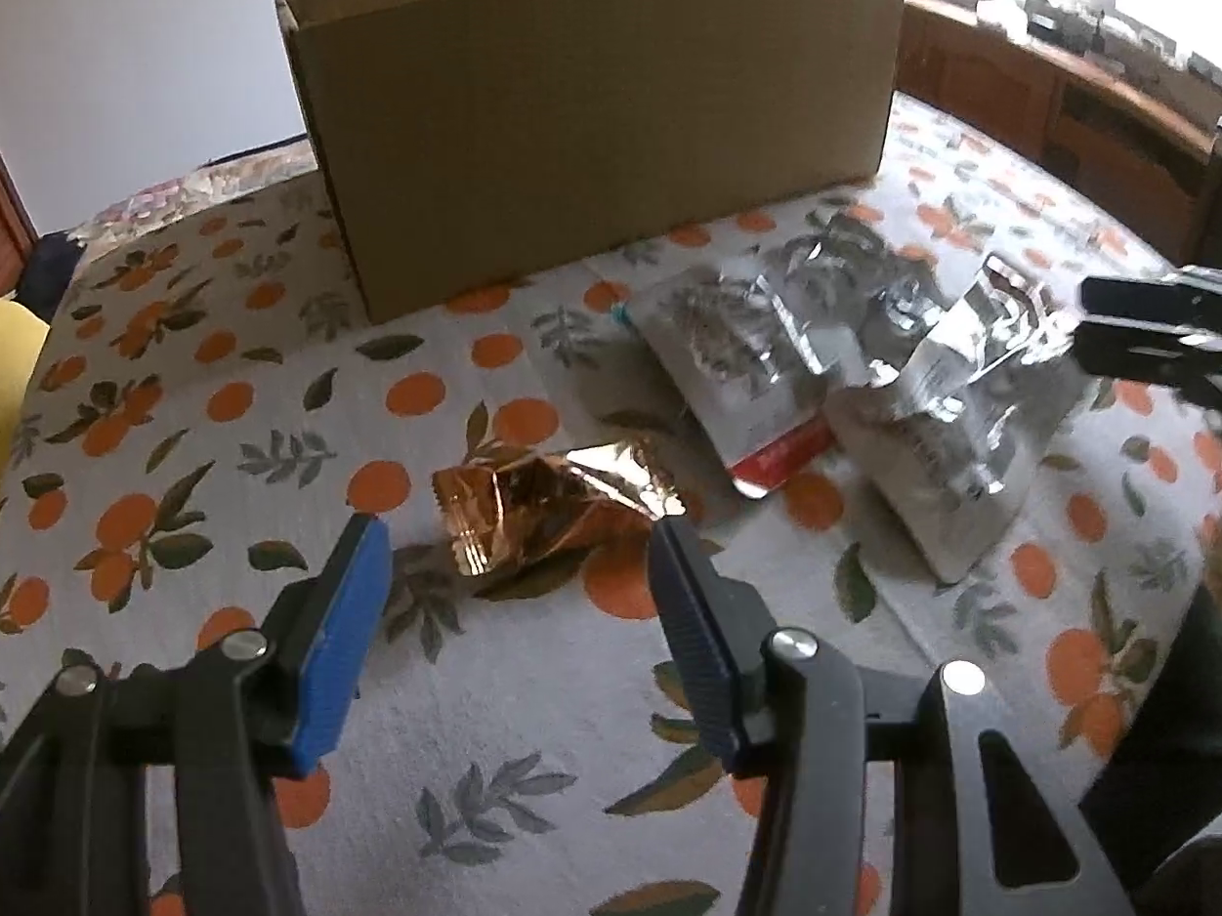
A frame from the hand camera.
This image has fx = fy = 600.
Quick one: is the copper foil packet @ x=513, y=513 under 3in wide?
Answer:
yes
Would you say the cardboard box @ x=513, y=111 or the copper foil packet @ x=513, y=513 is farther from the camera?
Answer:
the cardboard box
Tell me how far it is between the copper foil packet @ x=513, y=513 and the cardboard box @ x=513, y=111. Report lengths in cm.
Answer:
around 13.8cm
